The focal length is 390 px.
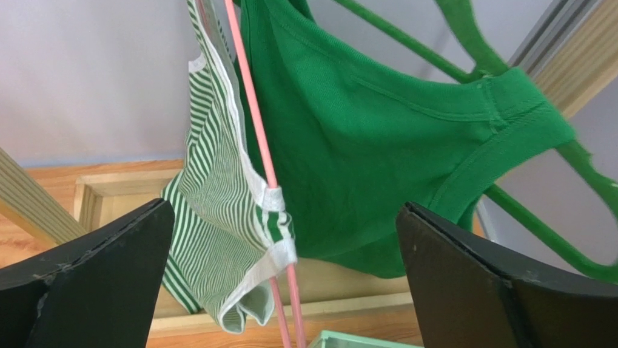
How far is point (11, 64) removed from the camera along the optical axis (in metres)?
0.459

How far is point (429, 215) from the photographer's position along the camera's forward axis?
0.122 metres

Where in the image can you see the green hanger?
(461, 7)

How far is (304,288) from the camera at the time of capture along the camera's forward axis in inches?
23.17

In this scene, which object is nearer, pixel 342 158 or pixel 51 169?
pixel 342 158

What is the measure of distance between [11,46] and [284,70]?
0.354m

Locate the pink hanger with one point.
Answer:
[257, 117]

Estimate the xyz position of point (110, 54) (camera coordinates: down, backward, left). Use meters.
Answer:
(-0.151, -0.472, 0.250)

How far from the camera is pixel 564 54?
340mm

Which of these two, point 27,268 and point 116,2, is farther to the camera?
point 116,2

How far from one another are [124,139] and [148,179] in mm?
86

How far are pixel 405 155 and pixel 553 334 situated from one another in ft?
0.812

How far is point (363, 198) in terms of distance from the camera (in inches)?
15.47

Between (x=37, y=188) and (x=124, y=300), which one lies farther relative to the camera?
(x=37, y=188)

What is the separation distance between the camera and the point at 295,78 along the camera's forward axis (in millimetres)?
323

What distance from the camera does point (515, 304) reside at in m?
0.074

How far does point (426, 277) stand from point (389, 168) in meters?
0.219

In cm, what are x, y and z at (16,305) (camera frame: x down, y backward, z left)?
(2.2, -6.2, 4.8)

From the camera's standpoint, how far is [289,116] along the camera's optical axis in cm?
38.6
